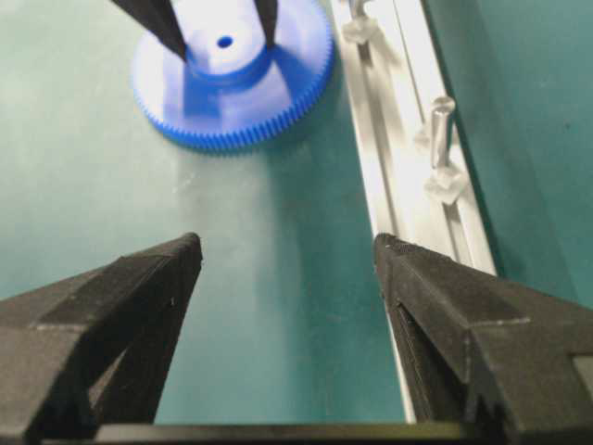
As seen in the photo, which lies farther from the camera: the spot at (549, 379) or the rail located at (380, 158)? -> rail located at (380, 158)
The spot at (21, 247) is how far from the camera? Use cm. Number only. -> 39.0
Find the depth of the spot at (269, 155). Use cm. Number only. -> 38.5
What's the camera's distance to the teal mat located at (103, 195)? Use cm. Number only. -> 39.7
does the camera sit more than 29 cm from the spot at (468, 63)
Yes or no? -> Yes
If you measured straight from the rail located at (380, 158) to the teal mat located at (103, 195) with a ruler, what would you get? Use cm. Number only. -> 18.2
